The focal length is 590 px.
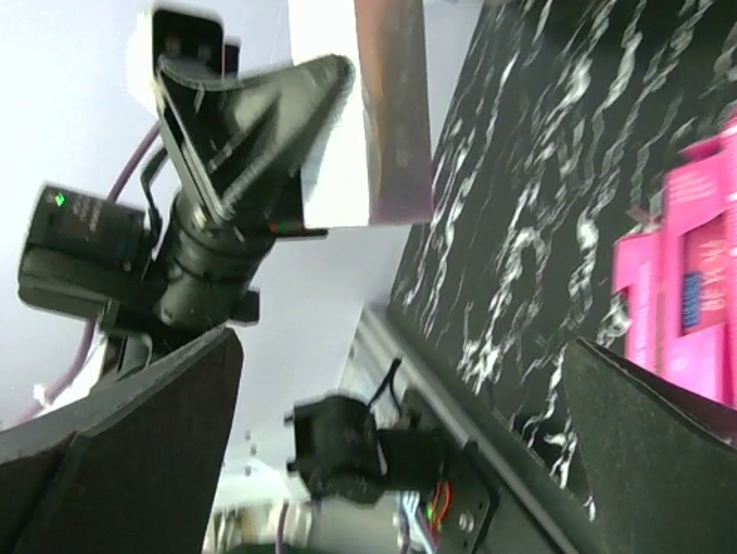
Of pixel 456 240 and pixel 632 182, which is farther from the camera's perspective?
pixel 456 240

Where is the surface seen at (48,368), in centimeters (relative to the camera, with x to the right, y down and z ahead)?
(-40.4, 11.6, 75.6)

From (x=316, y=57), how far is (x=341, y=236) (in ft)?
1.882

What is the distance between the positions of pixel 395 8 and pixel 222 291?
18.6 cm

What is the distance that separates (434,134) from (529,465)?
0.436m

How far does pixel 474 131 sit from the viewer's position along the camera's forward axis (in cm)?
64.2

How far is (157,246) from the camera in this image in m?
0.342

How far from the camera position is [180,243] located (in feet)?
1.050

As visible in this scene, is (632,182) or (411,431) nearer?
(632,182)

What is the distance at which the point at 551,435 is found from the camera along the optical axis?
0.440 meters

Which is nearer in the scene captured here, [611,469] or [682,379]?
[611,469]

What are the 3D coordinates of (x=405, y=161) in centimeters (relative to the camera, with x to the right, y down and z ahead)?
(1.4, -4.5, 22.4)

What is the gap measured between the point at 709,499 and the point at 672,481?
0.011 m

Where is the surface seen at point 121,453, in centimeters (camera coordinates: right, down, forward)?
(-3.8, 2.7, 9.2)

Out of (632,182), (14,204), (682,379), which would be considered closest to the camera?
(682,379)

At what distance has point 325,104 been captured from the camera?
0.733ft

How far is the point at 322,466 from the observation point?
49.1 cm

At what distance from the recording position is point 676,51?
1.285 feet

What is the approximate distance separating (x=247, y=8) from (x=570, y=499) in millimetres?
606

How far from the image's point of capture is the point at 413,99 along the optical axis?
22.5cm

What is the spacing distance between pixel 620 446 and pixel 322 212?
0.525 feet

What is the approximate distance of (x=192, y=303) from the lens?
339 millimetres

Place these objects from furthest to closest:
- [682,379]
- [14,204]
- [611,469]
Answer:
[14,204] > [682,379] > [611,469]
